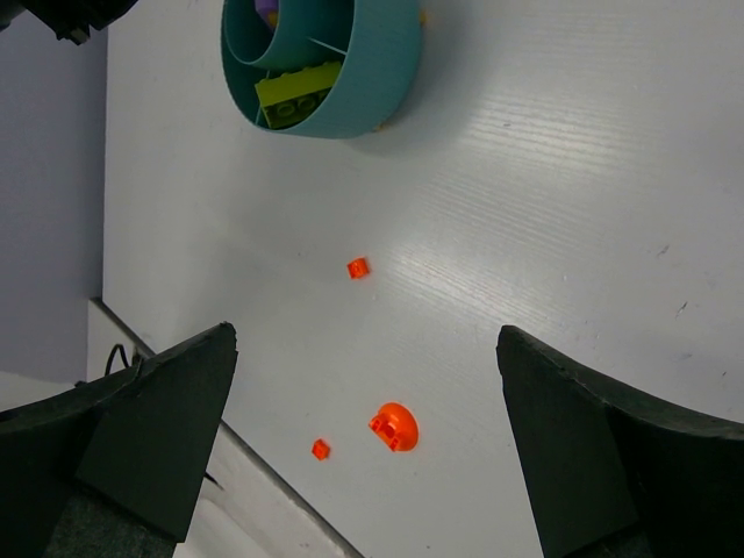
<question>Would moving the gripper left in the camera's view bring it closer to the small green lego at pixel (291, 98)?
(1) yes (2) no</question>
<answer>1</answer>
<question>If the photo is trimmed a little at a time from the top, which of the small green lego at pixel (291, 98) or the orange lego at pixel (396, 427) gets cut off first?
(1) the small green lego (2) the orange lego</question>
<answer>1</answer>
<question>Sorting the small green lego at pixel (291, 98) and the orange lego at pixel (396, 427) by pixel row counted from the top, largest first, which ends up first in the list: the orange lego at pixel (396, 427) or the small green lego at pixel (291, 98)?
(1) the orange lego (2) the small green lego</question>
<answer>1</answer>
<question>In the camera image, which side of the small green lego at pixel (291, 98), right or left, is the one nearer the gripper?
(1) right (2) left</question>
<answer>1</answer>
